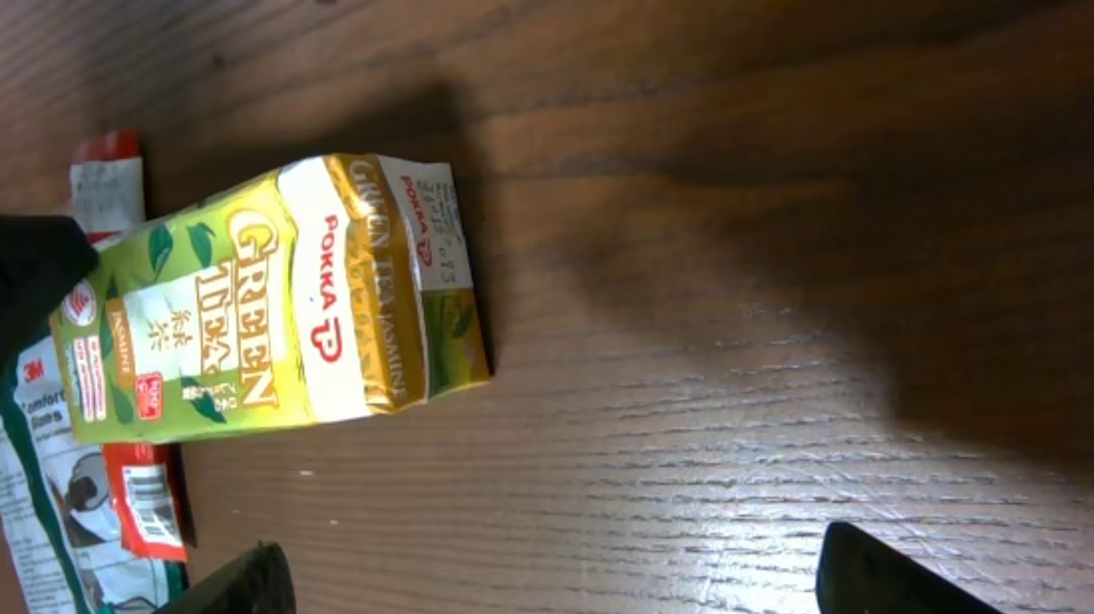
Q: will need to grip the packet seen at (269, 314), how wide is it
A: about 2.2 in
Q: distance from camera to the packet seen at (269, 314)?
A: about 5.7 in
